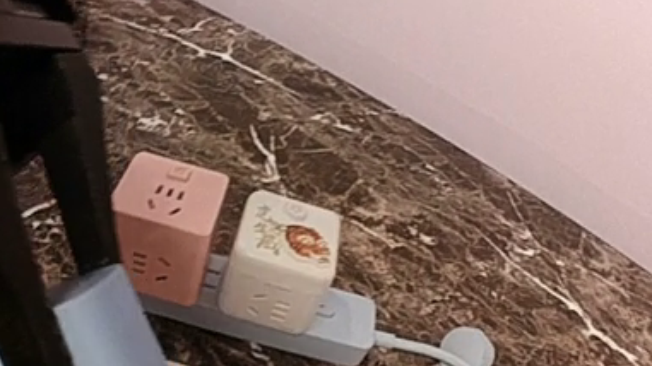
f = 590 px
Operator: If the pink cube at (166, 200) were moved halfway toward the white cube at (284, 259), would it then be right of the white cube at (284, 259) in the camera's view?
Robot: no
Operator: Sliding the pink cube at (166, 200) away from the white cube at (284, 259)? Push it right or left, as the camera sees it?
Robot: left
